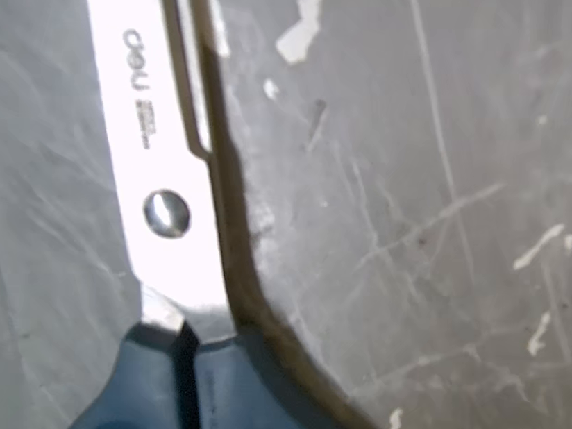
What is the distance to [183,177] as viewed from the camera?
82 mm

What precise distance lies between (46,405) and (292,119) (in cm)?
8.2

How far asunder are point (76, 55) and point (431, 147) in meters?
0.059

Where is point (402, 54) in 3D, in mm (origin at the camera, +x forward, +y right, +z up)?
(70, 18, 22)

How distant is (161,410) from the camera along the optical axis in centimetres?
9.0

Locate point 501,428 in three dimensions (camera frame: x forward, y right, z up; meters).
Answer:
(0.083, 0.042, -0.039)

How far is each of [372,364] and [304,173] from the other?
0.118 feet

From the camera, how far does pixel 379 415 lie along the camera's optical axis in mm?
90

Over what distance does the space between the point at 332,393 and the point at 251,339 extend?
2.0 cm

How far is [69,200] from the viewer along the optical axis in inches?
3.68

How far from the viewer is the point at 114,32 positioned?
79 mm

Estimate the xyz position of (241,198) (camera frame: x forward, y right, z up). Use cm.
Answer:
(8.4, -0.7, 0.2)

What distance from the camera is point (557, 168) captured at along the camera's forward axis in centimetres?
6.7

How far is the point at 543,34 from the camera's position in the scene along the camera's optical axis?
2.49 inches

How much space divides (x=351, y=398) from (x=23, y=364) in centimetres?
6.9

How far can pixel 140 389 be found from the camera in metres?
0.090

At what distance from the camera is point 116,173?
0.280 feet

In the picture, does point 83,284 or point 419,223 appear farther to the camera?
point 83,284

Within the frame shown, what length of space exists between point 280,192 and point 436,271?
0.097 feet
